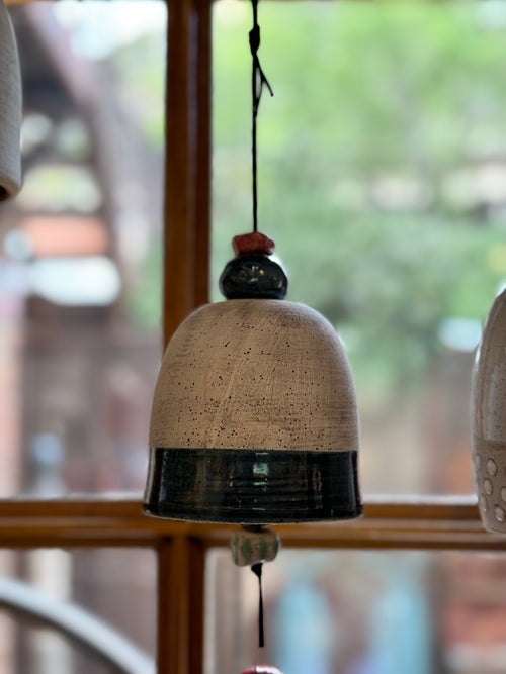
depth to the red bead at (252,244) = 57.6 centimeters
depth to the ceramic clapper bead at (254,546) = 57.1 centimeters
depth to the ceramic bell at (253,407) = 53.1 centimeters
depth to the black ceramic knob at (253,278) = 56.6 centimeters
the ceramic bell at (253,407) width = 8.2 centimeters
